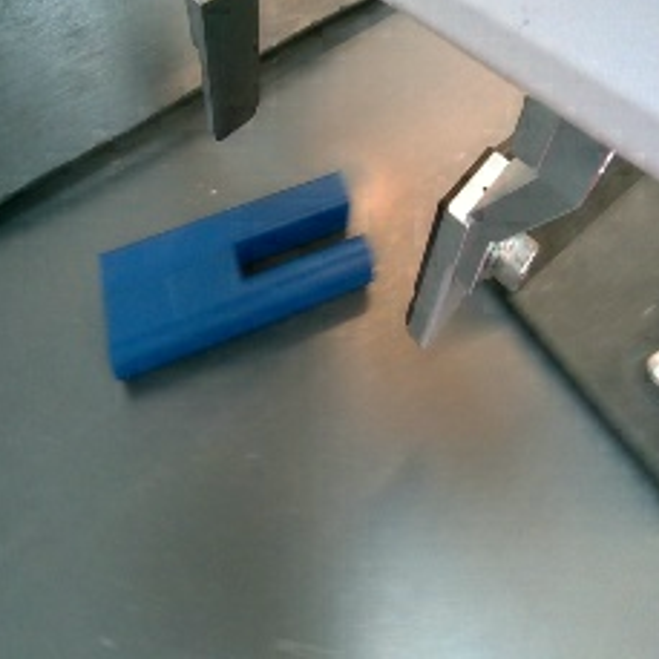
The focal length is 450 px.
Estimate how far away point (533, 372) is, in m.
0.164
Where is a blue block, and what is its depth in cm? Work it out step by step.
Pixel: (174, 294)
Opposite edges: (106, 320), (345, 227)
Size in pixels = √((345 - 106)² + (320 - 227)²) = 256 px
Real size ≈ 9.8 cm
Distance = focal length · real size / size in pixels = 450 · 9.8 / 256 = 17.2 cm
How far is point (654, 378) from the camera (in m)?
0.151
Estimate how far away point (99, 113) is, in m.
0.207
